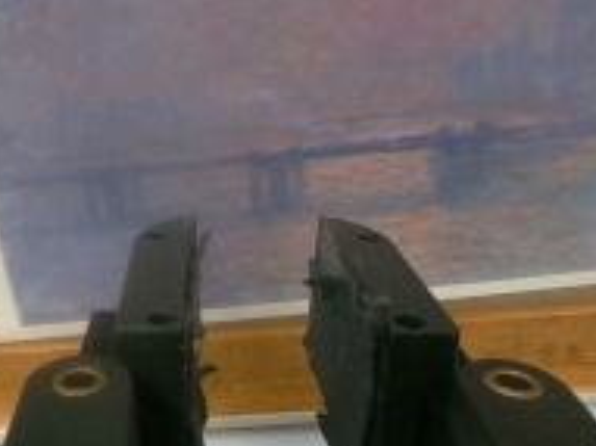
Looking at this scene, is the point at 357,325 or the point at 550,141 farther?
the point at 550,141

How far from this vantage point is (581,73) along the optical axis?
0.579 ft

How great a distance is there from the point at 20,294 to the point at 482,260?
13.0cm

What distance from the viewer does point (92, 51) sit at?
0.516ft

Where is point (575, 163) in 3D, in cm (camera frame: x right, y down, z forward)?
(7.0, -1.5, 18.8)

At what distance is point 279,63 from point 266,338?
79 millimetres

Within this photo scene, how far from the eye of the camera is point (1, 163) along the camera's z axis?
0.167 metres

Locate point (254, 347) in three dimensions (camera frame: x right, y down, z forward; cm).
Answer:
(-1.3, 3.6, 19.7)

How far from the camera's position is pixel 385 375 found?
0.080 meters

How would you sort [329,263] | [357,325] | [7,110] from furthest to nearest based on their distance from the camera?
[7,110]
[329,263]
[357,325]

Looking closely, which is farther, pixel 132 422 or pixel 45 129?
pixel 45 129

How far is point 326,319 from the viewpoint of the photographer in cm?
10.5

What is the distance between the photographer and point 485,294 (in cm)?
20.1

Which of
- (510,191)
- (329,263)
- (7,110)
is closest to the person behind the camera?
(329,263)

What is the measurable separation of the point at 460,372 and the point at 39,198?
13.0 cm

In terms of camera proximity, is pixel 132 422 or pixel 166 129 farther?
pixel 166 129

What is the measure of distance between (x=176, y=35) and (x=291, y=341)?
0.301 ft

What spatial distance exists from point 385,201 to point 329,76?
0.037 metres

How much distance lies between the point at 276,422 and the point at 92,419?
5.48 inches

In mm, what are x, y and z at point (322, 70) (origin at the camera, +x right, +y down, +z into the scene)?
(5, -37, 167)

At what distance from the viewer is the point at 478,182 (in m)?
0.186

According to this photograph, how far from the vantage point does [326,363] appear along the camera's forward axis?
0.339 feet

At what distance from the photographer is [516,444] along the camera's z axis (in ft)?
0.218
